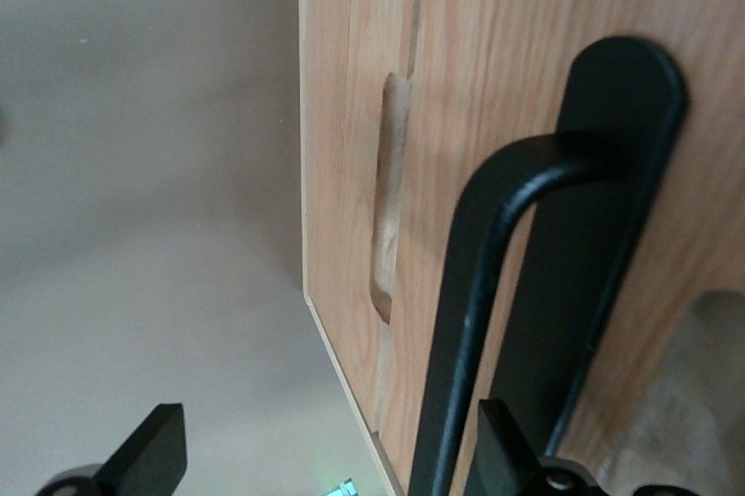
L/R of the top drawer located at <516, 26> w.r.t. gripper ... Right
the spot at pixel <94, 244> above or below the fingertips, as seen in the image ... Above
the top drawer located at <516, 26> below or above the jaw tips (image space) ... Above
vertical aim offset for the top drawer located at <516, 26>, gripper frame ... 4.3 inches up
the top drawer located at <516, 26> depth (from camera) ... 5.3 inches
